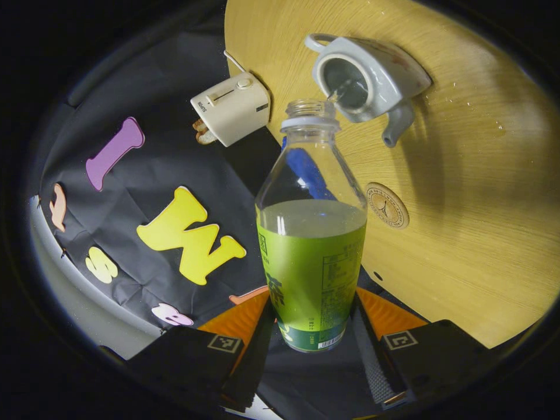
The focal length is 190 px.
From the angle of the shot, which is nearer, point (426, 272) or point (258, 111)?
point (426, 272)

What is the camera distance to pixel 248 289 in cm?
66.5

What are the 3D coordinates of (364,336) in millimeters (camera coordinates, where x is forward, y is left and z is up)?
(69, -42, -77)

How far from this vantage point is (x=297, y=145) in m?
0.09

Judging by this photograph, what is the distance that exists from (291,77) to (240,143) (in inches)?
12.71

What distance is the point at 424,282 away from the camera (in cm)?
29.9

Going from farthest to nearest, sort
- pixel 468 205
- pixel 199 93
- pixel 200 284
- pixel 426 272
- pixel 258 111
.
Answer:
pixel 200 284
pixel 199 93
pixel 258 111
pixel 426 272
pixel 468 205

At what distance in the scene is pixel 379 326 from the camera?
2.77 inches

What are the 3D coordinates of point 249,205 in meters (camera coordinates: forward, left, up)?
(0.581, 0.097, 0.016)

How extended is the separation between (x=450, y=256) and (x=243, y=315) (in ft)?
0.95

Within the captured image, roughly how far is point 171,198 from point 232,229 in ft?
0.78

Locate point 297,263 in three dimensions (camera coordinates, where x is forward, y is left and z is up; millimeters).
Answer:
(83, -8, -28)

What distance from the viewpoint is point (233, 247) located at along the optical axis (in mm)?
612

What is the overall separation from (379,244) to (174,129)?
2.377 ft

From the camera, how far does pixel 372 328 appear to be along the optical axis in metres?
0.07

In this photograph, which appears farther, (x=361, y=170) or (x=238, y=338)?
(x=361, y=170)

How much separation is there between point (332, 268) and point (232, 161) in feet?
1.72

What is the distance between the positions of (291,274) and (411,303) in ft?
2.12

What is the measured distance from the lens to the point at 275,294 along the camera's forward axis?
0.10 metres

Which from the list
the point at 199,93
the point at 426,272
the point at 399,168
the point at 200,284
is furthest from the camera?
the point at 200,284

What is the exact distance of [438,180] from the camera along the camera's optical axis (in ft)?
0.46

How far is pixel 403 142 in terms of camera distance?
15.6cm

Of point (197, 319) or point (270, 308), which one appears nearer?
point (270, 308)
